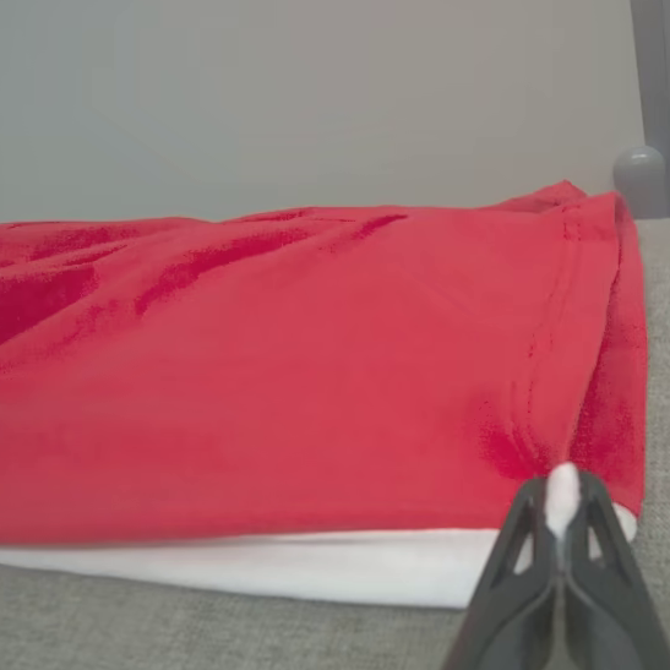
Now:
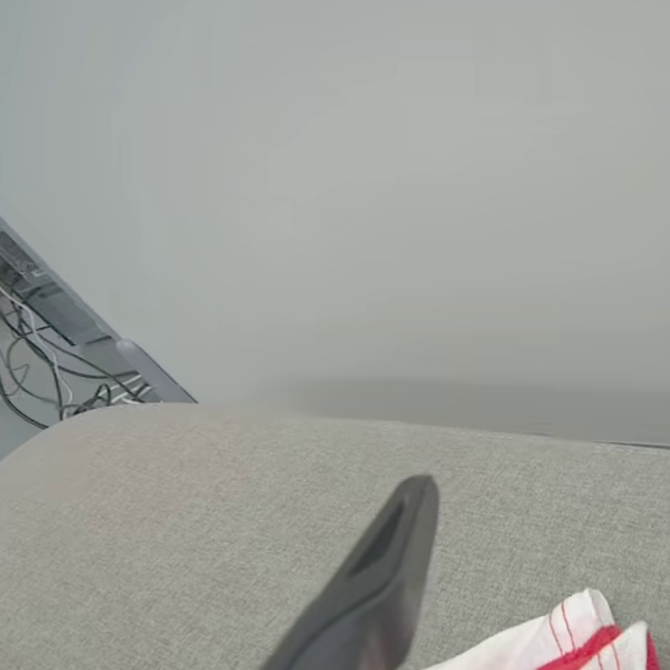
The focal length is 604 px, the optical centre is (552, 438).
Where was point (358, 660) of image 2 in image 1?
on the gripper
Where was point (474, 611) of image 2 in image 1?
hidden
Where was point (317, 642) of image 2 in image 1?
on the gripper
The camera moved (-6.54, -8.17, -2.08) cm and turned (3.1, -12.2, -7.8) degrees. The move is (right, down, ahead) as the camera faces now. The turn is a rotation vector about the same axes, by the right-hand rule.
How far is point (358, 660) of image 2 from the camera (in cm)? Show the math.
Match in image 1: it moves with the camera, so can't triangulate
Depth by eye ~ 7.2 cm
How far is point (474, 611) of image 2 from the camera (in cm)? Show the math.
Match in image 1: hidden, so can't triangulate
Depth by eye ~ 23.8 cm
